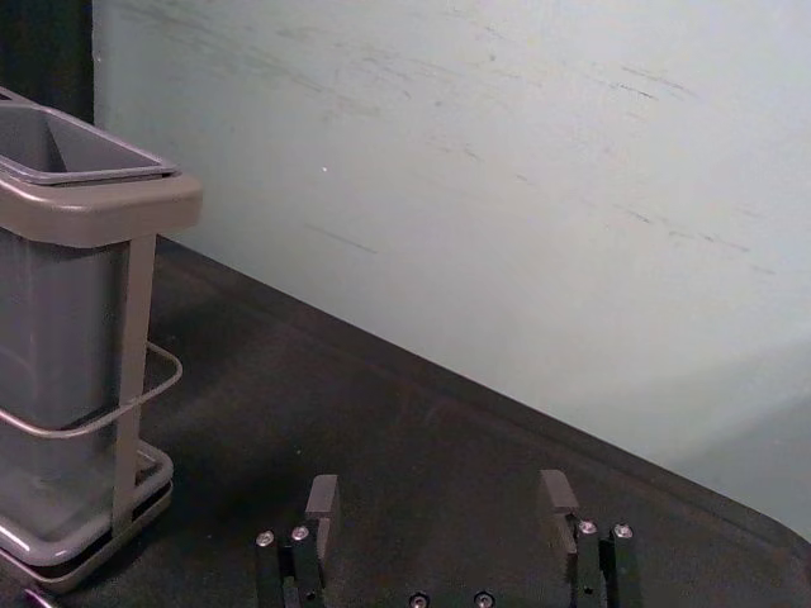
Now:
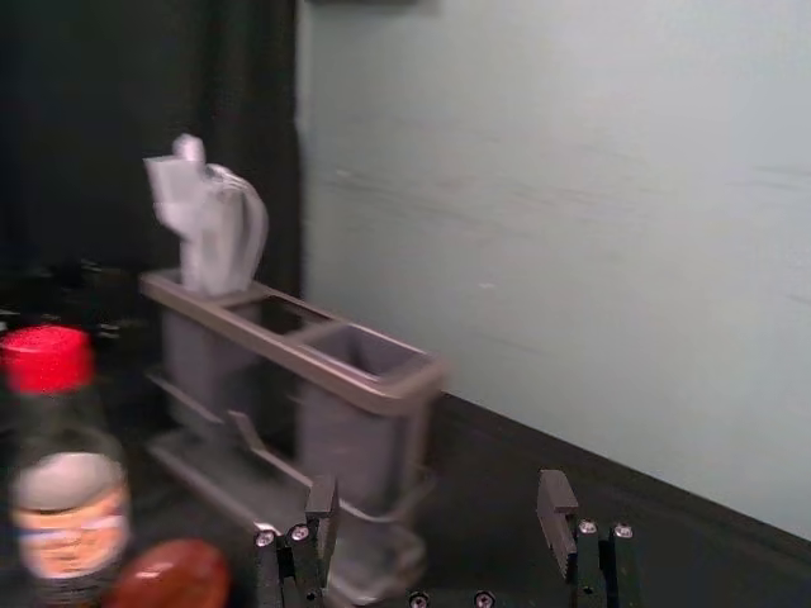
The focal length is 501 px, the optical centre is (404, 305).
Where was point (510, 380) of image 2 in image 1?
[342, 282]
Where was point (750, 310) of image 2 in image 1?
[590, 224]
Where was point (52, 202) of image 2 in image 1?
out of view
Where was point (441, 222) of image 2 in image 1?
[277, 83]
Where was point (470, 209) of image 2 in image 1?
[314, 71]
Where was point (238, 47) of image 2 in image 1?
out of view
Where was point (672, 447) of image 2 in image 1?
[497, 359]
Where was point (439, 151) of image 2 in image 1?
out of view
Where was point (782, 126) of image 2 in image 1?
[654, 24]
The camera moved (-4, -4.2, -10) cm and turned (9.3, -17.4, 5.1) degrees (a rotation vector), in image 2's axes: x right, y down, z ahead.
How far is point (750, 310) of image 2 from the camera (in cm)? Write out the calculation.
Same point in image 1: (590, 224)
Lens distortion: small
Without the rotation = (590, 224) rotated by (-9.3, 17.4, -5.1) degrees = (780, 273)
Shift in y = 273 - 310 = -37 px
Pixels from centre = 273 - 305 = -32 px
Depth = (focal length * move down - pixels from centre * move ahead) / shift = (501 * (-4.2) - (-32) * (-10)) / (-37) = (-2104.2 - 320) / (-37) = -2424.2 / (-37) = 65.5 cm
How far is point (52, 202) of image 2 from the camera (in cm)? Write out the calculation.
Same point in image 1: out of view, so can't triangulate
Depth by eye ≈ 78.1 cm
